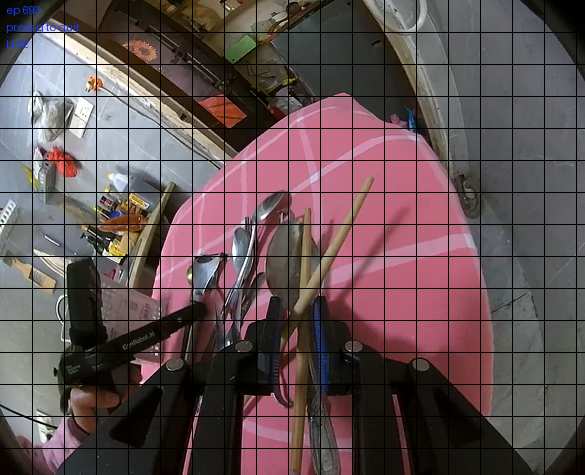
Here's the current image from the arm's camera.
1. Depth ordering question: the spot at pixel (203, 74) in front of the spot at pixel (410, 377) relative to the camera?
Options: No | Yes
No
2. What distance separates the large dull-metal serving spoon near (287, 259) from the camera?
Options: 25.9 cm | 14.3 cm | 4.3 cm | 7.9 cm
14.3 cm
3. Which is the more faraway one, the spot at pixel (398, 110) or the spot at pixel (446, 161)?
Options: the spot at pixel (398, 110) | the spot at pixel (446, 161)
the spot at pixel (398, 110)
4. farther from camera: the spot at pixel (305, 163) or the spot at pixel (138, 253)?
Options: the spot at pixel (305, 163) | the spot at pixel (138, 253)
the spot at pixel (138, 253)
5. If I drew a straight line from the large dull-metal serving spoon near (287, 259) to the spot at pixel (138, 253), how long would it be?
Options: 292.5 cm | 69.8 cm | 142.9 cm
69.8 cm
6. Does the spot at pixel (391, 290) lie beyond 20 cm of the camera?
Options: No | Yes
No
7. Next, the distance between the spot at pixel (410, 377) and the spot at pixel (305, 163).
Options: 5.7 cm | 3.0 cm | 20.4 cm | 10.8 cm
20.4 cm
